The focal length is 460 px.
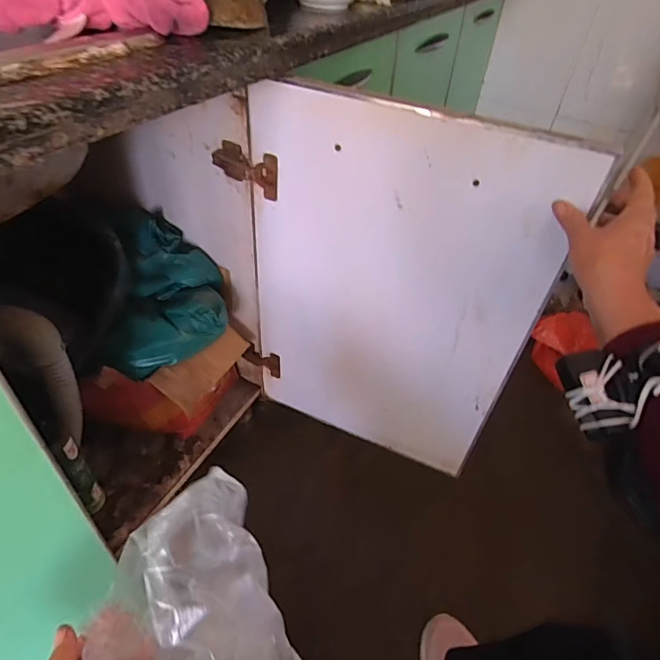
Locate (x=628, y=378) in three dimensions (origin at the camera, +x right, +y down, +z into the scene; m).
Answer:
(0.234, 0.038, 0.362)

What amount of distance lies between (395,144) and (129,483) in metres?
0.659

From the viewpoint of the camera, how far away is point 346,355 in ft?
2.498

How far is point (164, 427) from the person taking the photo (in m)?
0.778

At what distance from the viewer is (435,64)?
120.7 cm

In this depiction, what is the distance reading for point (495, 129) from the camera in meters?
0.455

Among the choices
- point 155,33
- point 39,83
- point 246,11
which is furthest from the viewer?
point 246,11

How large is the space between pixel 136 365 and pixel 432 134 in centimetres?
51.1

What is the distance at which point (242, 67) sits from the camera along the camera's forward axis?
43.7cm

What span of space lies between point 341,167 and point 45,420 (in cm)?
48.2

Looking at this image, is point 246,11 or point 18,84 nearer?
point 18,84

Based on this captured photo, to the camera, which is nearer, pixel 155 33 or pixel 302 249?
pixel 155 33

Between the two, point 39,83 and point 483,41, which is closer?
point 39,83

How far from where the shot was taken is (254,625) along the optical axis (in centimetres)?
32.8

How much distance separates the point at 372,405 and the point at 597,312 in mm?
458

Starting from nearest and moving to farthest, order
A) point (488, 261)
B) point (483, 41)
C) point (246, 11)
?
point (246, 11)
point (488, 261)
point (483, 41)

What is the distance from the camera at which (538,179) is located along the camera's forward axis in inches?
18.45

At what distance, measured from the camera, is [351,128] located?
1.703ft

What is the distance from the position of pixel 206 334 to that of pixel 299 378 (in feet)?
0.712

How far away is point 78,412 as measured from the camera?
2.109 ft

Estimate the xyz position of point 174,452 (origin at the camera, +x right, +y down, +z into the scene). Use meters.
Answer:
(-0.272, 0.214, 0.805)

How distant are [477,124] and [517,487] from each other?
0.586 meters

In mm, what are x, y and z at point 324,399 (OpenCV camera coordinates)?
(-10, 128, 844)
